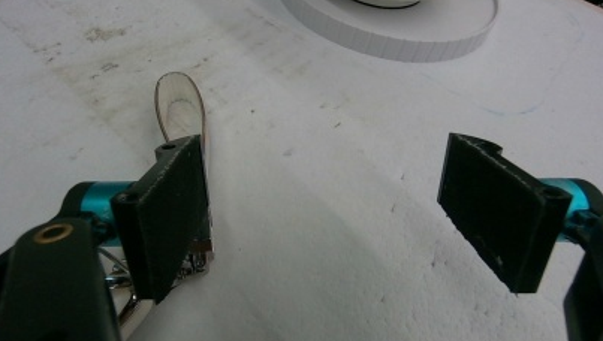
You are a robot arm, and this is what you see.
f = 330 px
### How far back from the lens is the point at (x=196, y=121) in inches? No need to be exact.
6 inches.

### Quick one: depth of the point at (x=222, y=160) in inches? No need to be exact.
6 inches.

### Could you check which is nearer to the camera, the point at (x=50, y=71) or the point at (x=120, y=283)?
The point at (x=120, y=283).

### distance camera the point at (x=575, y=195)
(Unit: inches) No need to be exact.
3 inches.

